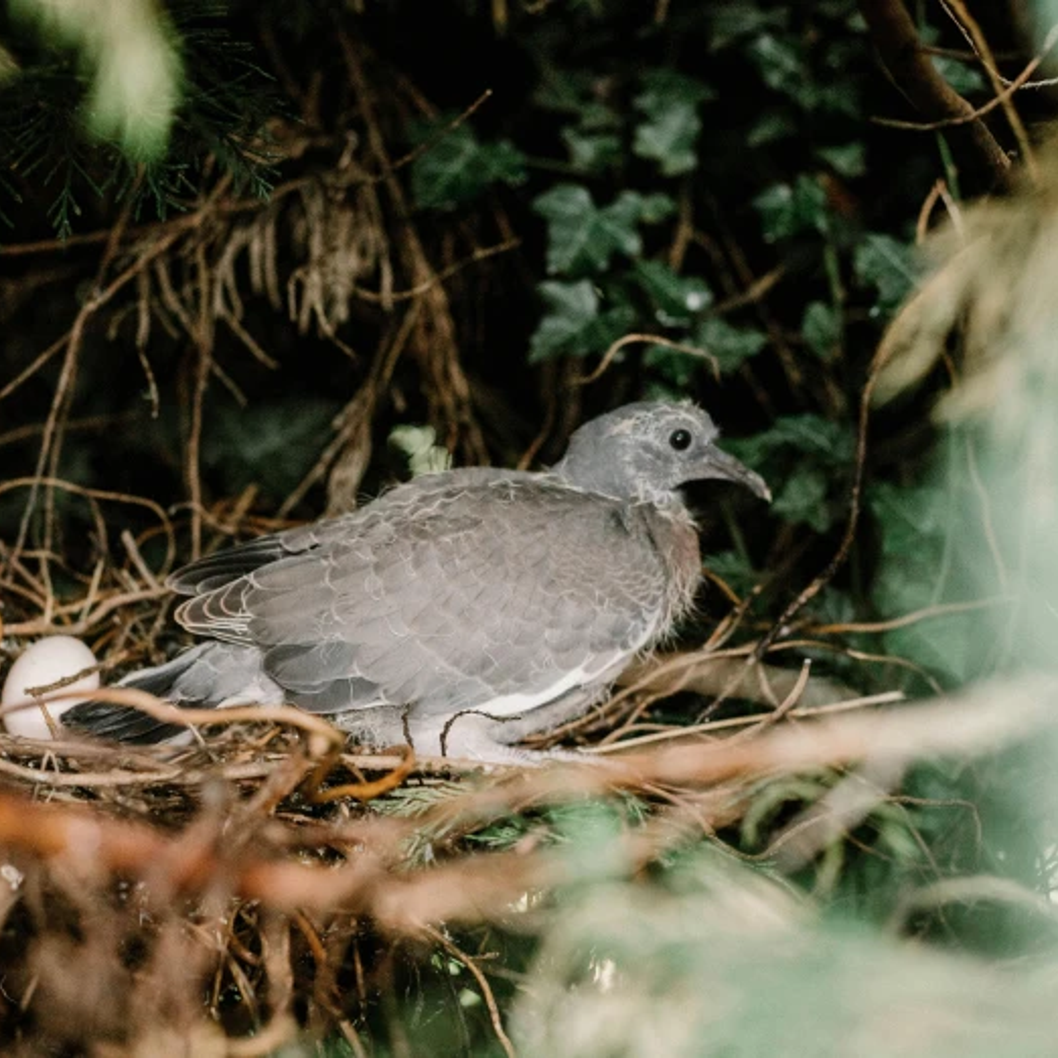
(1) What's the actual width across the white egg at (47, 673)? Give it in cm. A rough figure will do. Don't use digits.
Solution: Three centimetres.
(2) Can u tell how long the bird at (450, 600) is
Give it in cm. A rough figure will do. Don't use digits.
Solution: Twenty-seven centimetres.
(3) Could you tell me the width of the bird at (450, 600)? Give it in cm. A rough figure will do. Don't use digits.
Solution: Eleven centimetres.
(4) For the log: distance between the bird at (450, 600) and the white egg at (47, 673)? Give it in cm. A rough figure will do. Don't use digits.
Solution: Fifteen centimetres.
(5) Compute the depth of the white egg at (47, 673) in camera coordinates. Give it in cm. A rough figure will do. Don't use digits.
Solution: Forty-five centimetres.
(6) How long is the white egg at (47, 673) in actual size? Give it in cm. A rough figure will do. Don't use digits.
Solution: Four centimetres.
